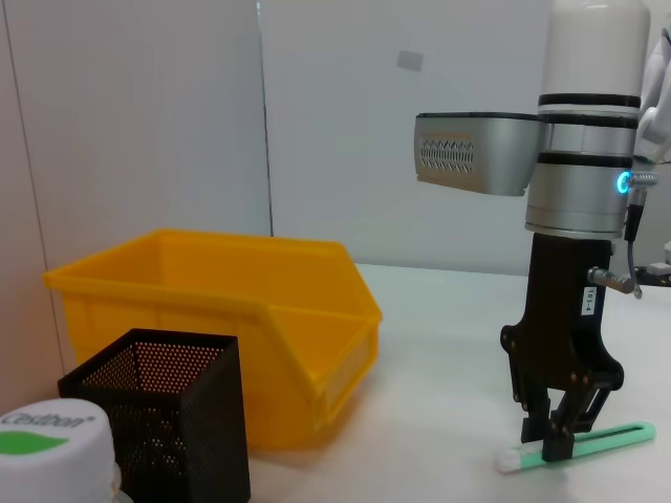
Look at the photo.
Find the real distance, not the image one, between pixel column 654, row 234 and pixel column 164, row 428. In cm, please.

My estimate is 232.5 cm.

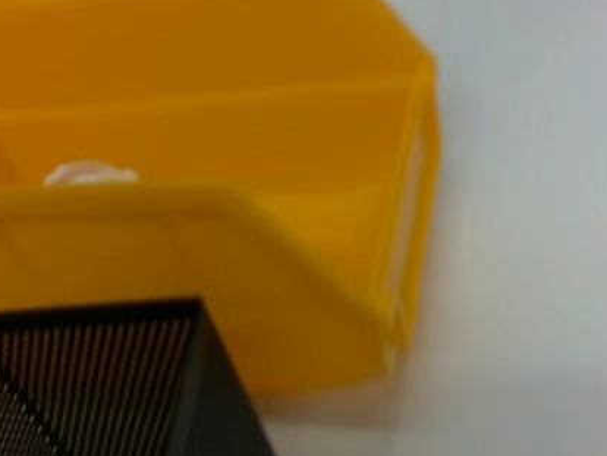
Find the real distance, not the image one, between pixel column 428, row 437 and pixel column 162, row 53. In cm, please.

My estimate is 19.0 cm.

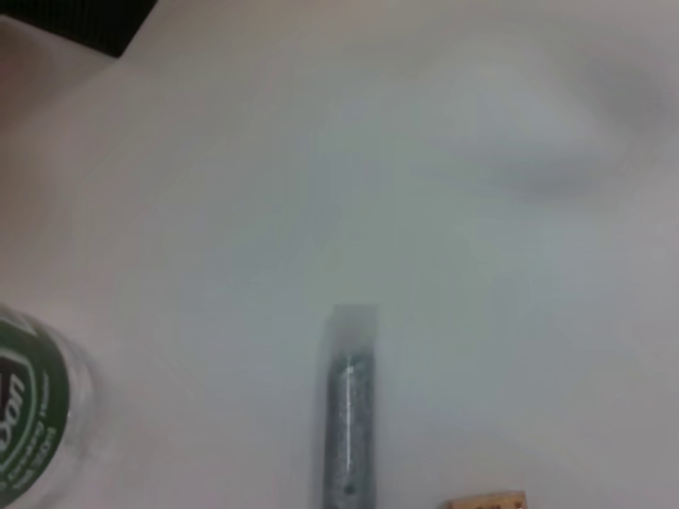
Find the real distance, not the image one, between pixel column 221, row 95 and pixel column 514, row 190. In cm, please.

My estimate is 11.4 cm.

